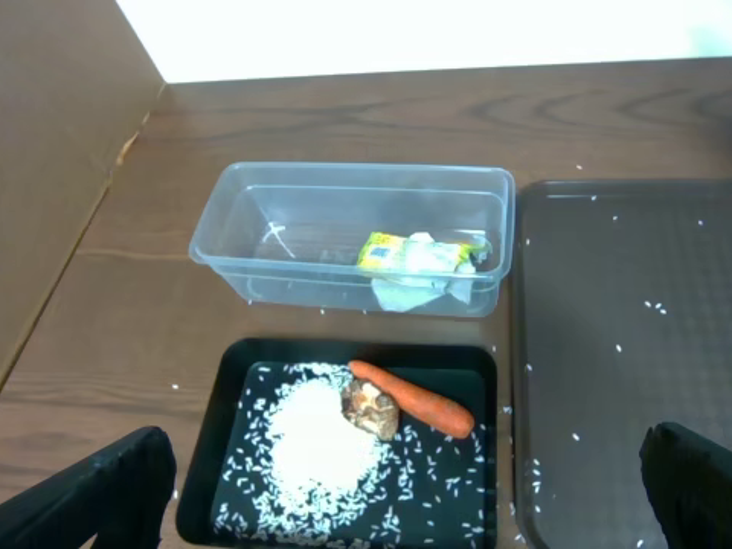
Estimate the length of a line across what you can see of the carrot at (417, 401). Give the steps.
Real span ~ 13.1 cm
Edges: (351, 368), (472, 429)
Span in pixels = sqrt((472 - 351)**2 + (429 - 368)**2) = 136 px
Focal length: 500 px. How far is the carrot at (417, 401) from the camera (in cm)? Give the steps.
Distance = focal length * real span / span in pixels = 500 * 13.1 / 136 = 48.2 cm
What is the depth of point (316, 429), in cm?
47.7
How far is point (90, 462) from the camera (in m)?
0.075
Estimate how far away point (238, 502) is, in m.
0.453
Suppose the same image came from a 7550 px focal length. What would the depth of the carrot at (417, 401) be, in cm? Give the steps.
Distance = focal length * real span / span in pixels = 7550 * 13.1 / 136 = 727.2 cm
